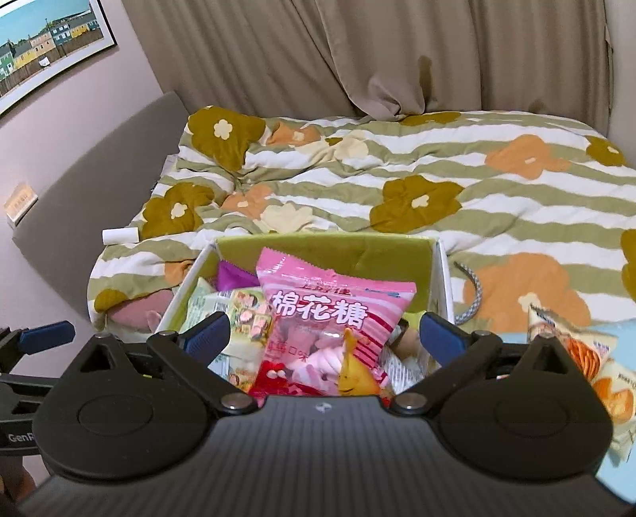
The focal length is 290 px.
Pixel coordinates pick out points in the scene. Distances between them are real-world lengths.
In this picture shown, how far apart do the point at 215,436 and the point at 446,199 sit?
74.4cm

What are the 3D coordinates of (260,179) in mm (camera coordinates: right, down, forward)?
(-218, -227, 1014)

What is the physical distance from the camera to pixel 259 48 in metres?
1.08

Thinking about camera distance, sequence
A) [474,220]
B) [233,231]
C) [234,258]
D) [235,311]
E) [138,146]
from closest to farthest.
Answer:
1. [235,311]
2. [234,258]
3. [474,220]
4. [233,231]
5. [138,146]

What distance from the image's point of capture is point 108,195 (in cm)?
92.9

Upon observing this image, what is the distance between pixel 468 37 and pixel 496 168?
1.929 feet

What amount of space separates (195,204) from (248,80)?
71.5cm

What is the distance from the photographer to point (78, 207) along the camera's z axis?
813mm

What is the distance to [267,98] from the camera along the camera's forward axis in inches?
50.72

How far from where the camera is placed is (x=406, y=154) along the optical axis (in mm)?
899

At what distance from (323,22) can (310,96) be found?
40.5 cm

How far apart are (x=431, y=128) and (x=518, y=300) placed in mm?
661

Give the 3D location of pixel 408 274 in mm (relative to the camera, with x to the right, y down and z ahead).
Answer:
(84, 29, 282)

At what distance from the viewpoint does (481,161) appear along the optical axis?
2.521 ft

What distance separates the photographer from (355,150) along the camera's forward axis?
93.3cm

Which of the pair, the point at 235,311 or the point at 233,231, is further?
the point at 233,231

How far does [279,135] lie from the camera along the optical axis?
41.60 inches

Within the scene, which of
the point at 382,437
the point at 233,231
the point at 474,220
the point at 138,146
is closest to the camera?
the point at 382,437

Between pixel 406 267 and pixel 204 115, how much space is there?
1.03 meters

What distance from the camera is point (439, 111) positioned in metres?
1.08

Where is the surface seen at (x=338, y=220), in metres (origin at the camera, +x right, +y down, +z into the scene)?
(0.041, -0.060, 0.757)

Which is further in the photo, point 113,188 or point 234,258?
point 113,188

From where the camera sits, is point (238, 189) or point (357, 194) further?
point (238, 189)
